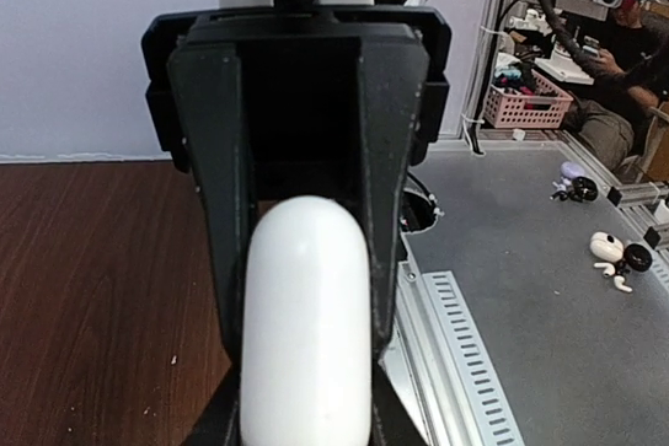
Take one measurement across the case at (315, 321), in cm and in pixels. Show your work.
Real size ≈ 2.3 cm
Opposite edges: (243, 320), (371, 323)
Apparent size = √((371 - 243)² + (323 - 320)²) = 128 px
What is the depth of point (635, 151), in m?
1.375
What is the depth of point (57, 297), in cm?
40.3
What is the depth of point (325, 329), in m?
0.065
